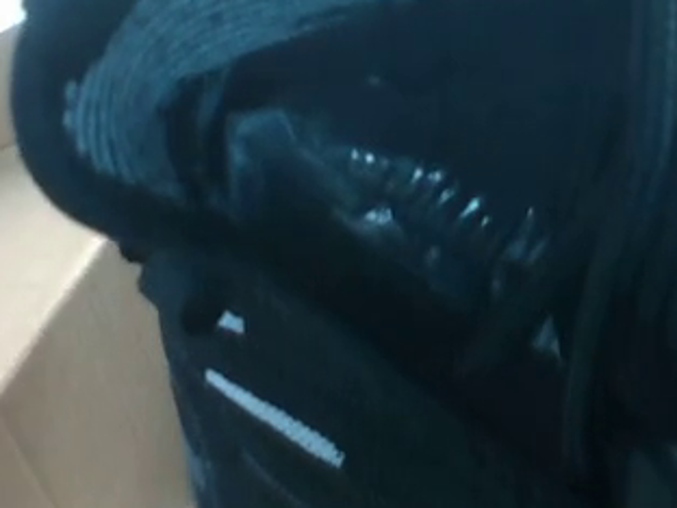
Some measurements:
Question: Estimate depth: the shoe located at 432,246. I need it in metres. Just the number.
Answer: 0.131

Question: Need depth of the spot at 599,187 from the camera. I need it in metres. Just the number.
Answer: 0.120

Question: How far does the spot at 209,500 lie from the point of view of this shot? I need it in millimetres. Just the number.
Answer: 147

